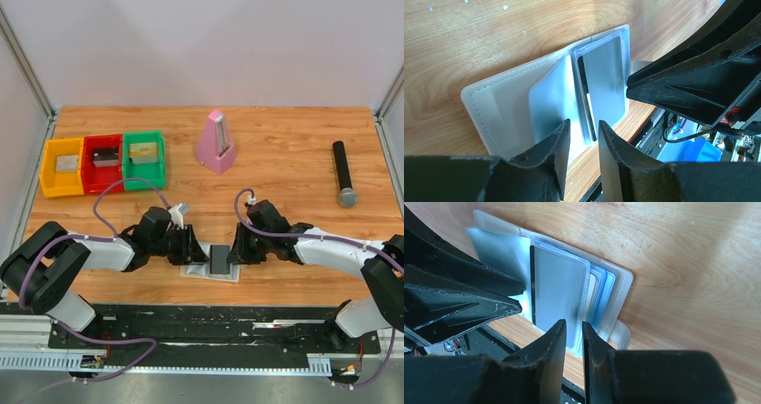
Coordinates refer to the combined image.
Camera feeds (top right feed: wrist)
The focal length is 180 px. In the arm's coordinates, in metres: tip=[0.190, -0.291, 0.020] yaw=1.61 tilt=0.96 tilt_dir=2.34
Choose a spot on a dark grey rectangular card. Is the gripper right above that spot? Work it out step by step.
Dark grey rectangular card: pixel (603, 80)
Where the gripper would land: (576, 120)
Offset right in the image: about 0.030 m
Offset up in the image: about 0.031 m
Image right, in the arm's axes = (cos(yaw), sin(yaw)) = (cos(1.61), sin(1.61)) = (-0.039, 0.999)
Image up, in the arm's axes = (-sin(yaw), cos(yaw)) = (-0.999, -0.039)
Move = offset right * image right + offset up * image up = 0.030 * (-0.039, 0.999) + 0.031 * (-0.999, -0.039) = (-0.032, 0.029) m
Goal = tip + move = (0.190, -0.291) + (-0.032, 0.029) = (0.158, -0.262) m
Length of the move = sqrt((-0.032)^2 + 0.029^2) = 0.043 m
Lined up (within 0.02 m)? 0.043 >= 0.02, so no
